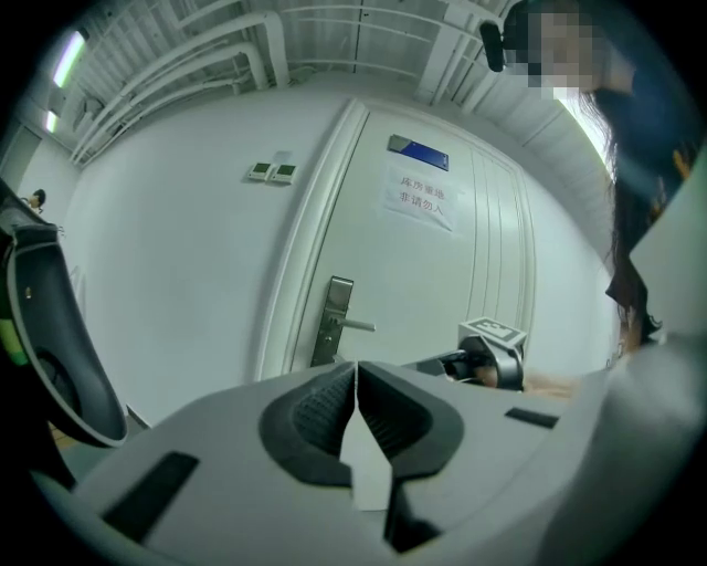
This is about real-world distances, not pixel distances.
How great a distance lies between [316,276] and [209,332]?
42.2 cm

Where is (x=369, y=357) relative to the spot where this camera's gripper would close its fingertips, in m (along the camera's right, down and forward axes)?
(0.038, 0.176, 0.373)

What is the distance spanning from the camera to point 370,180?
542 mm

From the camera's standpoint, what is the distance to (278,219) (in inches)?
19.80

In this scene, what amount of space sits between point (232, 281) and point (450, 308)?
729 millimetres

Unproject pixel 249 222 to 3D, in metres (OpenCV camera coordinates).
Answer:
(-0.358, -0.204, 0.494)

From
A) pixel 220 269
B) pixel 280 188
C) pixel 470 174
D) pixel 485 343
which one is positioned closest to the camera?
pixel 485 343

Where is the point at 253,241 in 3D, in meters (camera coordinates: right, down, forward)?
(-0.330, -0.135, 0.489)

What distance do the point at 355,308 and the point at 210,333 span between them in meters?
0.498

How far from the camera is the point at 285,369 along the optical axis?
0.457 m

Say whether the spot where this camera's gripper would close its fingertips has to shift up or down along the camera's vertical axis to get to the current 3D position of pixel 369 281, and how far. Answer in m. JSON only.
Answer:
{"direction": "up", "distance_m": 0.057}

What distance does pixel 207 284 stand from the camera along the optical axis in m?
0.461

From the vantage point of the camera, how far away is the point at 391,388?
2.89 inches

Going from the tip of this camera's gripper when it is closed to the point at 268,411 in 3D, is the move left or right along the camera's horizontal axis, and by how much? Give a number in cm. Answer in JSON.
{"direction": "left", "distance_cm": 4.2}

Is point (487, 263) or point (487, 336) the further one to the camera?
point (487, 263)

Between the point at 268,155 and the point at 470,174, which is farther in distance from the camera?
the point at 470,174

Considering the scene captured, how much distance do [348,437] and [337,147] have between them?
1052 millimetres

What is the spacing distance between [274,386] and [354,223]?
512 millimetres

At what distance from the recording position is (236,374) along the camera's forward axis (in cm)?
43.8

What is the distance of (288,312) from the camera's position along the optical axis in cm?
46.8

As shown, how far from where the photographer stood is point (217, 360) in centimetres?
43.8

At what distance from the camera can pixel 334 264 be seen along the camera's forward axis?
0.502 meters

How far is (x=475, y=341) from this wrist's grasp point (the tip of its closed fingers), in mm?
107

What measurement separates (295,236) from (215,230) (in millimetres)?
320

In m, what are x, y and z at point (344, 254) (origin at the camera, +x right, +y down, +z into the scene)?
(-0.032, -0.086, 0.508)

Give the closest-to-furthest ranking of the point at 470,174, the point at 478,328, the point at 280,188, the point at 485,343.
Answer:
the point at 485,343, the point at 478,328, the point at 280,188, the point at 470,174
